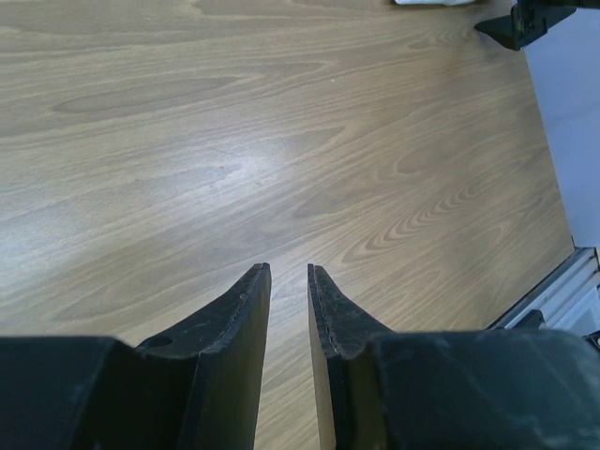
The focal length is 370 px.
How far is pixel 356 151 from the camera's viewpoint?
419 mm

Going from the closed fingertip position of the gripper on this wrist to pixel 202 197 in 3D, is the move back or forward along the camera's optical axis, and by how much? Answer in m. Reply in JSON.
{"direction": "forward", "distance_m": 0.177}

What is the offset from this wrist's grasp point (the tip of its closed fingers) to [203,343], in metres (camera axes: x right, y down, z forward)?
(-0.016, 0.008, -0.070)

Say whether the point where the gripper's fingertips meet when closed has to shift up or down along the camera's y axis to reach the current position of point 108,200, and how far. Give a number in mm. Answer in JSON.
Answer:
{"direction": "up", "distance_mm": 40}

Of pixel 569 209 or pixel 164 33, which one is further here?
pixel 569 209

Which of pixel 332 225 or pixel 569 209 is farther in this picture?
pixel 569 209

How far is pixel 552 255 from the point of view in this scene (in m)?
0.621

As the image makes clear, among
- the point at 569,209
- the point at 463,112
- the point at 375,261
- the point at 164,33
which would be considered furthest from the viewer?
the point at 569,209

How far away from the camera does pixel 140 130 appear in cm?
30.4

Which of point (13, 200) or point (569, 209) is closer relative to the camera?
point (13, 200)

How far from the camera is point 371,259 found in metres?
0.420

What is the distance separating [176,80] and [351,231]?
0.229m

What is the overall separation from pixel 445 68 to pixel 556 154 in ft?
1.047

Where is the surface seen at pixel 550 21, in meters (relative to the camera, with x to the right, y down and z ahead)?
(0.332, -0.280, 0.486)

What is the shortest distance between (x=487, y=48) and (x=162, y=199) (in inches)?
21.27

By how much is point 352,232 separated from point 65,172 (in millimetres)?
275

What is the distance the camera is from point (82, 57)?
11.26 inches

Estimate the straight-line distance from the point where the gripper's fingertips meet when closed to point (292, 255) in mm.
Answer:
219

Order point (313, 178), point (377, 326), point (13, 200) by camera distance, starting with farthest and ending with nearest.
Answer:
1. point (313, 178)
2. point (13, 200)
3. point (377, 326)

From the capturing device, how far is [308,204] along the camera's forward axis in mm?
382

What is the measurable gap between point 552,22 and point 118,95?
0.552 m

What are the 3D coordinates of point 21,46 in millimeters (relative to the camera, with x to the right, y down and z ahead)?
(-206, -135, 266)

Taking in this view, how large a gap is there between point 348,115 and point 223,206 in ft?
0.600

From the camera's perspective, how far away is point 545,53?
61.7 centimetres

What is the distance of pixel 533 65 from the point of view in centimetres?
63.4

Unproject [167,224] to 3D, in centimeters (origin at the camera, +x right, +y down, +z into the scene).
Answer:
(-11.5, -0.5, 31.0)

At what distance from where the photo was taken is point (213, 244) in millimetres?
329
